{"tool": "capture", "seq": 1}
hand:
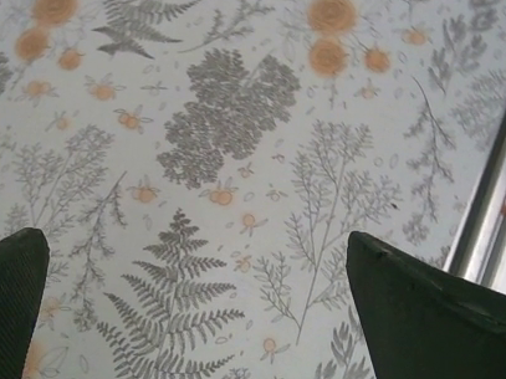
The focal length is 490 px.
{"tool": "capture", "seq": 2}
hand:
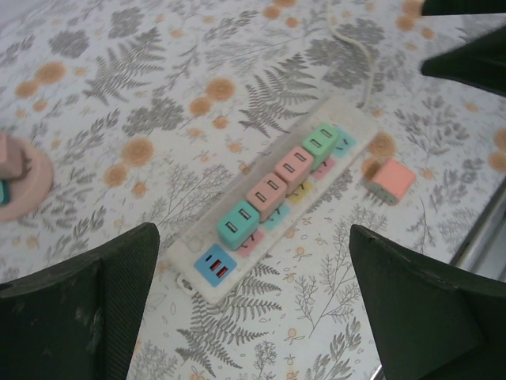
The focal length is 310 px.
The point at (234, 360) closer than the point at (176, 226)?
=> Yes.
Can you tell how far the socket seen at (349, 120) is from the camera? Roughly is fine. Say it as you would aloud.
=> Forty centimetres.
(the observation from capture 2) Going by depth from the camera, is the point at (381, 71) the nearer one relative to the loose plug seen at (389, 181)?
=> No.
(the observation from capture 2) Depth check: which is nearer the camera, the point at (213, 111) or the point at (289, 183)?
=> The point at (289, 183).
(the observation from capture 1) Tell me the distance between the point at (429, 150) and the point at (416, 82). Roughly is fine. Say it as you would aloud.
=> Six centimetres.
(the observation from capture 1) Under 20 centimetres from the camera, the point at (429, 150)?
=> No.
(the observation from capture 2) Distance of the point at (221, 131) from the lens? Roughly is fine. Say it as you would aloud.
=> Forty-two centimetres.
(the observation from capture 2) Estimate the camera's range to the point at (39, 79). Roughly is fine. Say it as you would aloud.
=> Forty-five centimetres.
